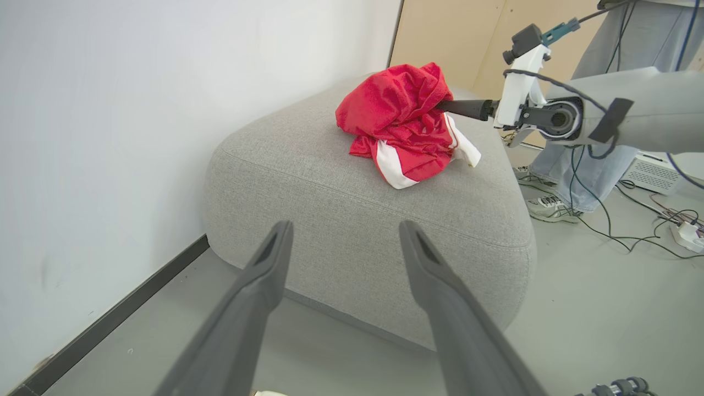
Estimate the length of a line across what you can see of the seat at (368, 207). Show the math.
Actual span ≈ 51.4 cm
Opposite edges: (212, 155), (536, 263)
Span in the image = √((536 − 212)² + (263 − 155)²) = 342 px
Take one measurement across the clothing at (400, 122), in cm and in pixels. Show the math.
Actual span ≈ 16.3 cm
Opposite edges: (377, 72), (427, 179)
Span in the image = √((427 − 377)² + (179 − 72)²) = 118 px
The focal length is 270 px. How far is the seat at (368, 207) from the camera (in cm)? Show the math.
Distance = focal length × actual span ÷ span in the image = 270 × 51.4 ÷ 342 = 40.6 cm
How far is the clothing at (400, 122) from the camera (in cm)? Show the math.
Distance = focal length × actual span ÷ span in the image = 270 × 16.3 ÷ 118 = 37.3 cm
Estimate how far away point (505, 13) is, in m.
1.413
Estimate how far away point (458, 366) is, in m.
0.064
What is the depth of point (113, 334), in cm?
46.2
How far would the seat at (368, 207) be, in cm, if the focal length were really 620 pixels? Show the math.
Distance = focal length × actual span ÷ span in the image = 620 × 51.4 ÷ 342 = 93.2 cm
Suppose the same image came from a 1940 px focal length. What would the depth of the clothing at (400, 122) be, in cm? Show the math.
Distance = focal length × actual span ÷ span in the image = 1940 × 16.3 ÷ 118 = 268.0 cm
